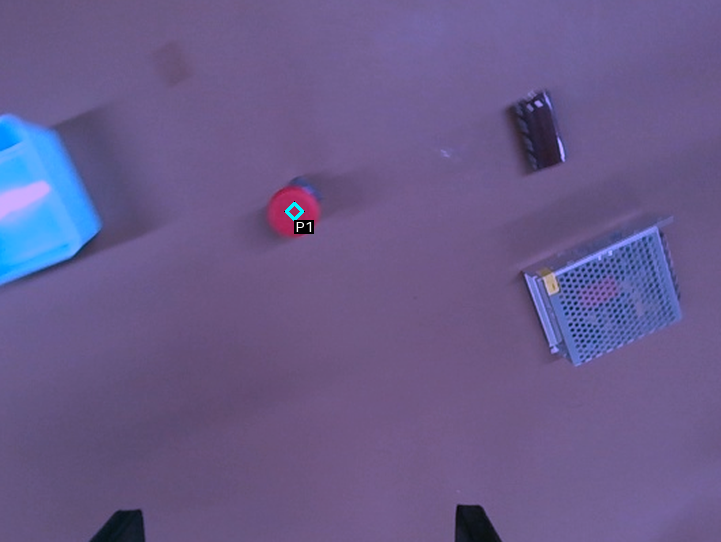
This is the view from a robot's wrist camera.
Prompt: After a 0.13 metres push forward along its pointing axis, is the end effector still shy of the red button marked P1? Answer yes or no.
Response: yes

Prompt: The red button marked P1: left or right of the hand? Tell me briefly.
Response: Hmm, left.

